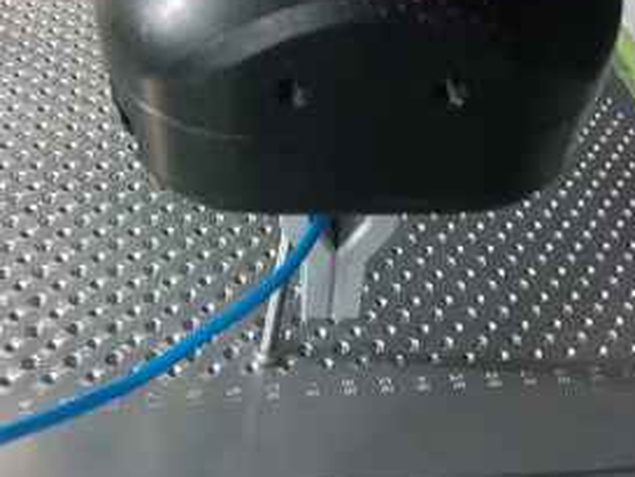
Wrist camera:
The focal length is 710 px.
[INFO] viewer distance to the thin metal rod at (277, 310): 34cm
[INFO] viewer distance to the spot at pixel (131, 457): 32cm
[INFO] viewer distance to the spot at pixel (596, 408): 38cm
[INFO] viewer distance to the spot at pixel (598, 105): 59cm
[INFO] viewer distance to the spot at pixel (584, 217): 49cm
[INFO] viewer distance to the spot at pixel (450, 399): 37cm
